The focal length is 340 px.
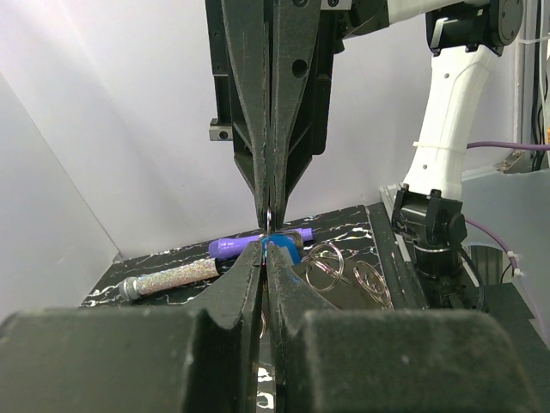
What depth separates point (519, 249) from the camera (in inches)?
20.24

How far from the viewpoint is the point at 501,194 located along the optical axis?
0.636 meters

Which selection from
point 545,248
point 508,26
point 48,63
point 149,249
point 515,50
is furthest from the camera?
point 149,249

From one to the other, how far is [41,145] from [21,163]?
0.256ft

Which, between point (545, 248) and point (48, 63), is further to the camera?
point (48, 63)

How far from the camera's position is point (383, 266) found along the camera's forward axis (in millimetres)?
586

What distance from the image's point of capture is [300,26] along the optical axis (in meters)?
0.167

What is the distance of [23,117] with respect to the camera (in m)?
0.768

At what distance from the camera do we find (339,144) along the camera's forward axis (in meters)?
0.732

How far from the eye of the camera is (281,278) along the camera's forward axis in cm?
9.6

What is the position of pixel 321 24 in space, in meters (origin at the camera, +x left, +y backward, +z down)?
(-0.030, -0.191, -0.105)

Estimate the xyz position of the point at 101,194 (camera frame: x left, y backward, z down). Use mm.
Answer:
(436, -874, -40)

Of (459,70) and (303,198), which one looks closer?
(459,70)

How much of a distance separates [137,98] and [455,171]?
2.048ft

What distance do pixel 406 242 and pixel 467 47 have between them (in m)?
0.328

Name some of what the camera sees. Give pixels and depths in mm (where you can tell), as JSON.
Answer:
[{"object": "purple pen", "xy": [236, 248]}, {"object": "small blue-headed key", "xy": [289, 244]}, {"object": "glittery tube", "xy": [172, 277], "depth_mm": 718}]

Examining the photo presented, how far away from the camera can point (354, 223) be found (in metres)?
0.719

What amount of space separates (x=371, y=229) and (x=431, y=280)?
0.660ft
